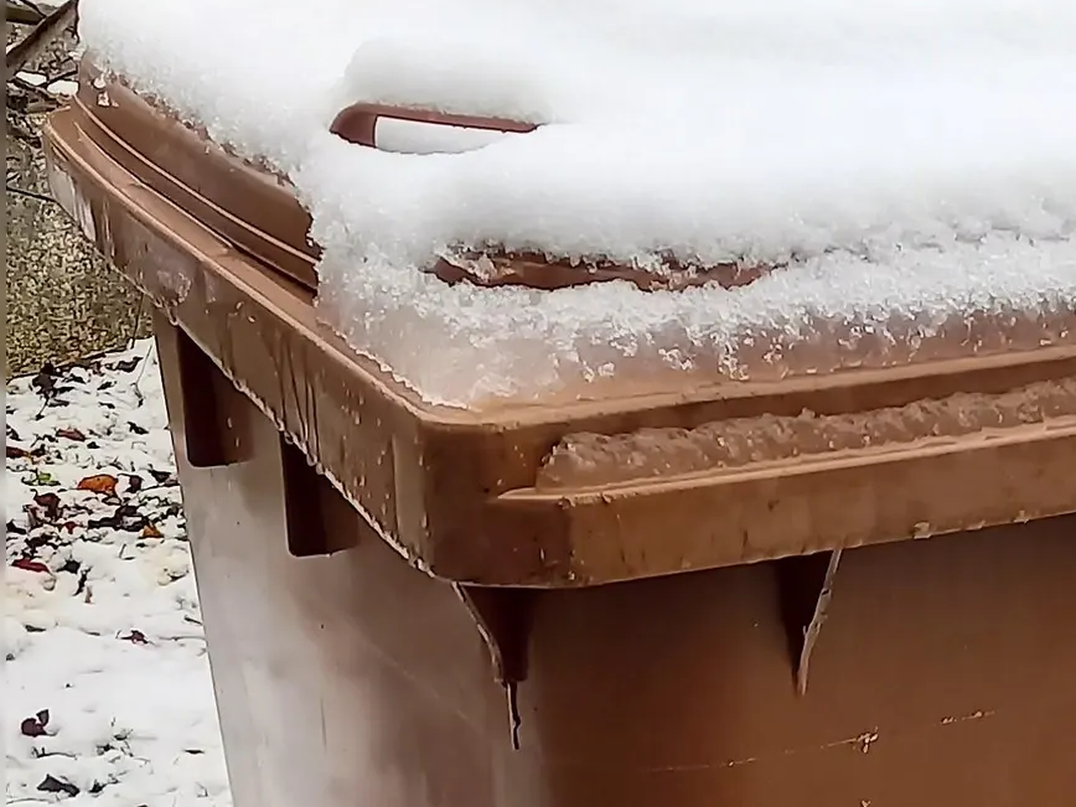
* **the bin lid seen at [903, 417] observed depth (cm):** 94
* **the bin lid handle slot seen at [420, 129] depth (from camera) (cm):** 97
